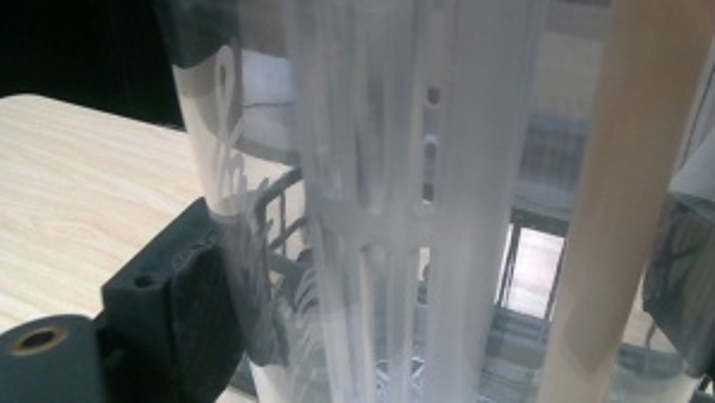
If I drew a straight line from the surface at (13,109) to the surface at (37,255), how long would it be (centimetres)? Digits only.
29.2
Report the depth value at the surface at (13,109). Answer in centimetres. Digits only.
59.5
Judging by depth only, is the surface at (101,171) nearer to the viewer than the surface at (130,337)?
No.
